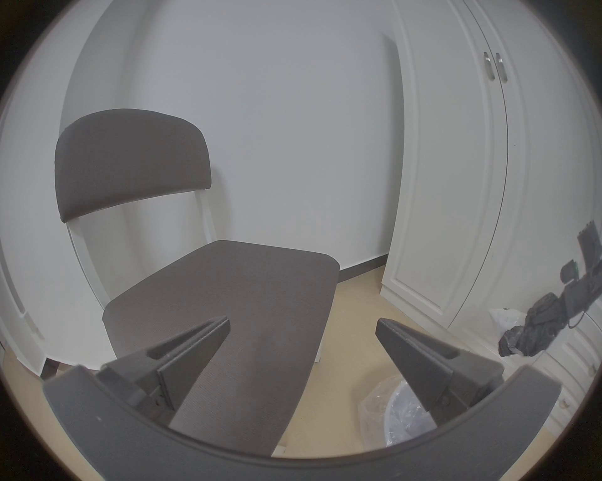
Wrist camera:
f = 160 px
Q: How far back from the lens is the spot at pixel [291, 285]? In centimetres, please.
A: About 26.3 cm from the camera.
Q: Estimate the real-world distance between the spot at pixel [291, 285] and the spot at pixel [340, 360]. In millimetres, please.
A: Close to 480 mm.
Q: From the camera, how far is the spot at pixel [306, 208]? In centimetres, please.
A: The spot at pixel [306, 208] sits about 68.6 cm away.
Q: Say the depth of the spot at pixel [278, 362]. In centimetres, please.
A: Maybe 14.4 cm.
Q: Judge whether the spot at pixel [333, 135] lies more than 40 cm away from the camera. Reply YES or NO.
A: YES.
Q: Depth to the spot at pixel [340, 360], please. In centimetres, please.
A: Approximately 51.1 cm.
